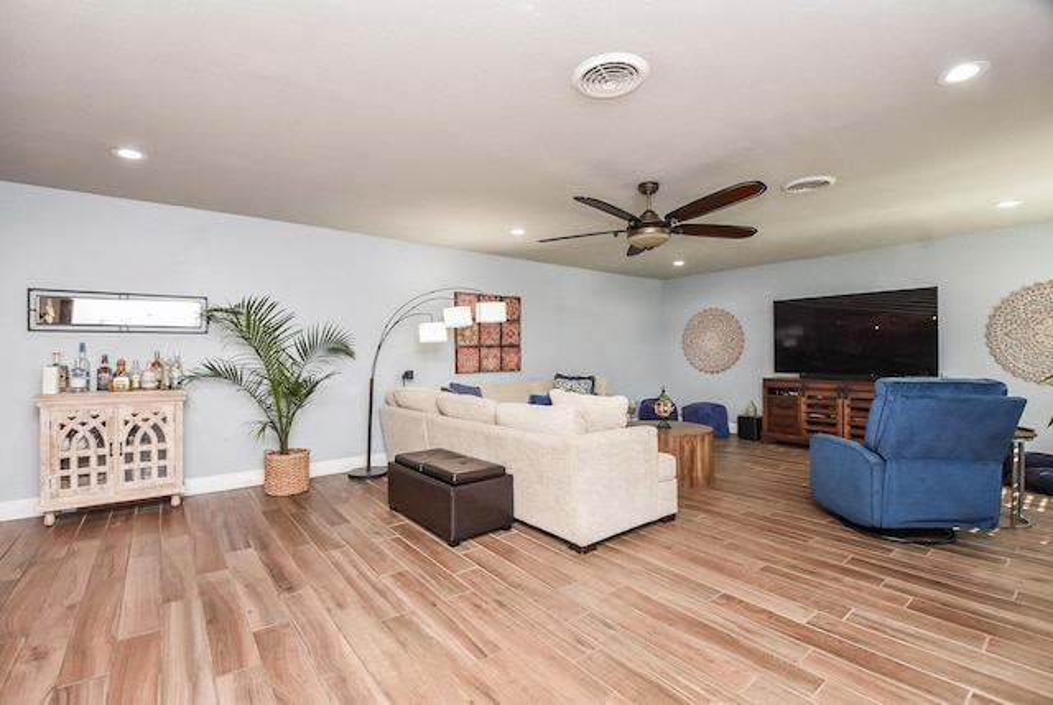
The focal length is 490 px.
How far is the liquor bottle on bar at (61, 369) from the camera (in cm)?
374.0
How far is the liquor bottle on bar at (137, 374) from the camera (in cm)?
398.0
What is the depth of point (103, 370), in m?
3.87
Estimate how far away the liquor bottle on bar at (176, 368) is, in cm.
416.4
